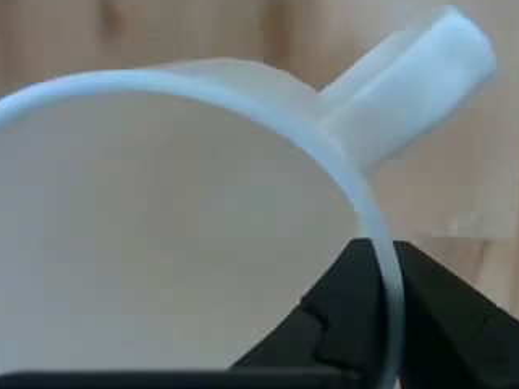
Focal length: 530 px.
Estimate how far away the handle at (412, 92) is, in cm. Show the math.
Actual size: about 1.8 cm
Endpoints: (376, 47), (437, 123)
Size in the image = sqrt((437 - 376)^2 + (123 - 47)^2) = 97 px
Depth = focal length * actual size / size in the image = 530 * 1.8 / 97 = 9.8 cm
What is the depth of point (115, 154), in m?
0.119
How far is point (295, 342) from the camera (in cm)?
6.4
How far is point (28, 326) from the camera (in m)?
0.113
